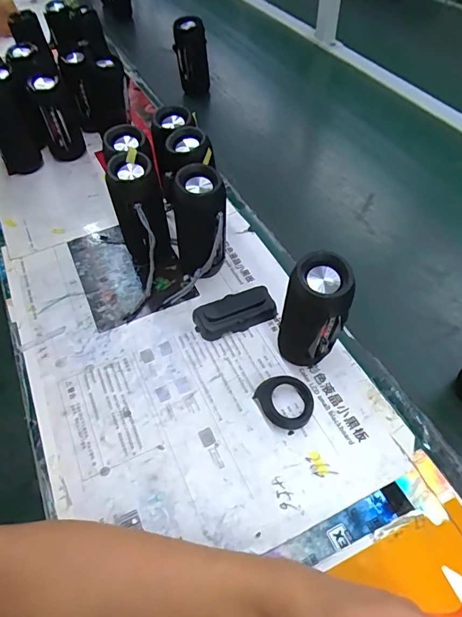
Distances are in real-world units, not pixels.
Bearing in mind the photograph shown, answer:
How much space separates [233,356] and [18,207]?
489 mm

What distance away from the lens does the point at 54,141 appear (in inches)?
31.95

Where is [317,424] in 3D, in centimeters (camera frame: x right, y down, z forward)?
(9.6, 12.8, 47.6)

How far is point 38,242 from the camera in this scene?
2.260ft

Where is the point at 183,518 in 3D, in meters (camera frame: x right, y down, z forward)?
(-0.046, 0.207, 0.424)

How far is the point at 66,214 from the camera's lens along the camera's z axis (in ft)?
2.41

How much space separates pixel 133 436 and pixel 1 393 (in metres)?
1.15

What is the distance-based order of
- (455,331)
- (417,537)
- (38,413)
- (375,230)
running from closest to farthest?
(417,537) < (38,413) < (455,331) < (375,230)

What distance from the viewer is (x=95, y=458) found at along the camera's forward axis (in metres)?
0.47

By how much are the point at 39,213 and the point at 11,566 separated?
56.9cm

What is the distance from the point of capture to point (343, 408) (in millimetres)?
489

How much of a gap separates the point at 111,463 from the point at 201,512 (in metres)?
0.11

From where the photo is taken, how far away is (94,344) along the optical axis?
21.93 inches

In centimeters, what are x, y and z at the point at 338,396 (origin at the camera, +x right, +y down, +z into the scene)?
(12.5, 10.2, 49.9)

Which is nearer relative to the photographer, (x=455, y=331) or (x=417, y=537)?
(x=417, y=537)

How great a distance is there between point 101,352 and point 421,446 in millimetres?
392

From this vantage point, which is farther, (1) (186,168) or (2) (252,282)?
(2) (252,282)

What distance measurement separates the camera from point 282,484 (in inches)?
17.27

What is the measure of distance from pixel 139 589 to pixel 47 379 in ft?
0.93

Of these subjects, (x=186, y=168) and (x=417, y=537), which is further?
(x=186, y=168)

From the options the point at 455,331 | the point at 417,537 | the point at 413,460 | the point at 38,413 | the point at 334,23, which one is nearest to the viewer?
the point at 417,537

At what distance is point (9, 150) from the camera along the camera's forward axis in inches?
35.05

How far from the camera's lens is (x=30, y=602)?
329 mm
